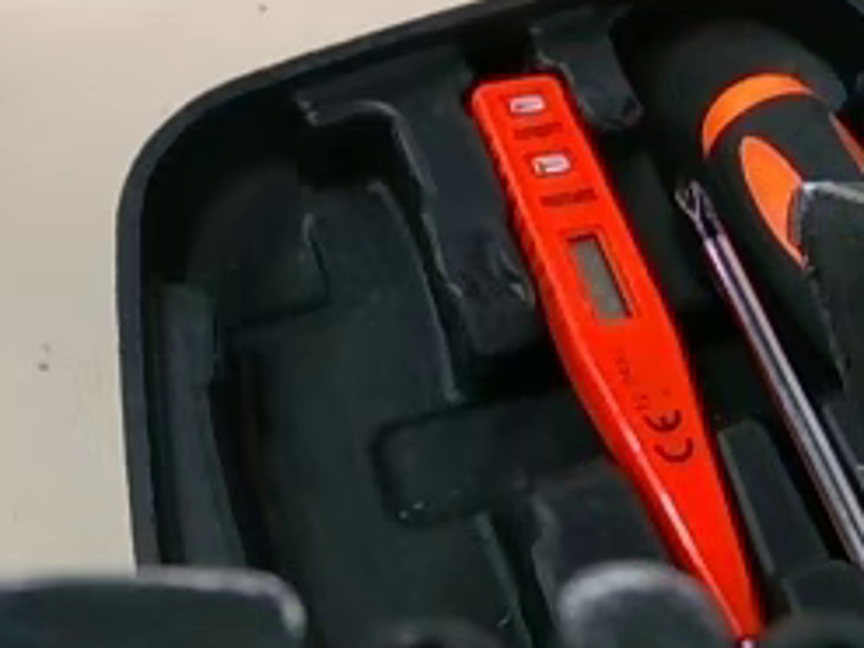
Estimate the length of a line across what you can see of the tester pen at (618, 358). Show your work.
True span ≈ 1.8 cm
Opposite edges: (567, 379), (678, 335)
Apparent span = √((678 − 567)² + (379 − 335)²) = 119 px
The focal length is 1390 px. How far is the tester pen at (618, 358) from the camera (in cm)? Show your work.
Depth = focal length × true span ÷ apparent span = 1390 × 1.8 ÷ 119 = 21.0 cm
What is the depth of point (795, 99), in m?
0.232
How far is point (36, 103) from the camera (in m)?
0.294
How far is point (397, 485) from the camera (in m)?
0.222
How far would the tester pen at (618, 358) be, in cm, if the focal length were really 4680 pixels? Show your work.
Depth = focal length × true span ÷ apparent span = 4680 × 1.8 ÷ 119 = 70.8 cm
